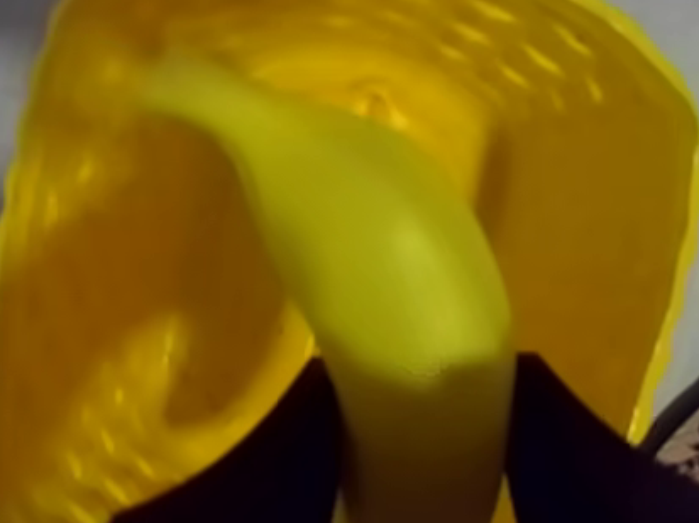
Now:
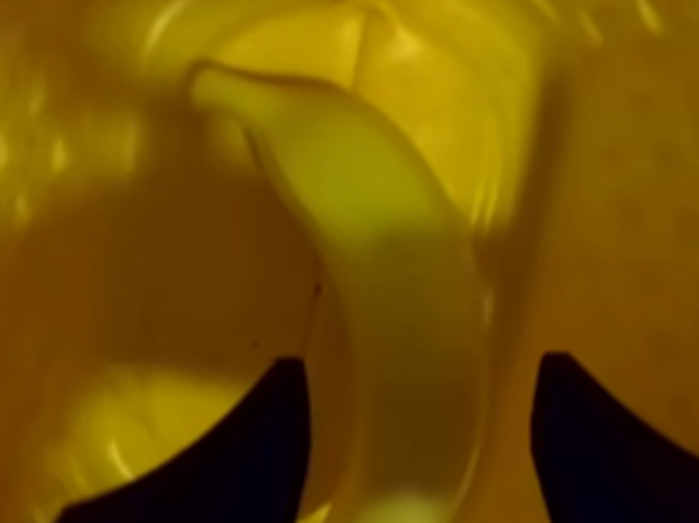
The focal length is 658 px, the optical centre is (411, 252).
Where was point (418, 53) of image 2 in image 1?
[407, 125]
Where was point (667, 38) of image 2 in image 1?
[570, 117]
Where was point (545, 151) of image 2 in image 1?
[492, 196]
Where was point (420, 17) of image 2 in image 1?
[408, 100]
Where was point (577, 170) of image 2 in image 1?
[513, 209]
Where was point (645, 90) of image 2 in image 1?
[556, 153]
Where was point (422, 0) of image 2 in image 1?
[410, 89]
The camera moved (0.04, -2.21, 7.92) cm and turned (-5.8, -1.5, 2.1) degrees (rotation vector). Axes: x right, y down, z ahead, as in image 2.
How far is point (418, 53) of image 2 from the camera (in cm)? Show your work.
Same point in image 1: (407, 125)
Lens distortion: small
With the camera's turn undone = (407, 125) rotated by (5.8, 1.5, -2.1) degrees = (418, 54)
Shift in y = 54 - 53 = 1 px, too small to triangulate
Depth: about 17.7 cm
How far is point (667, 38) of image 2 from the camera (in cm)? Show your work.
Same point in image 1: (570, 117)
Lens distortion: too large to triangulate
Depth: about 13.8 cm
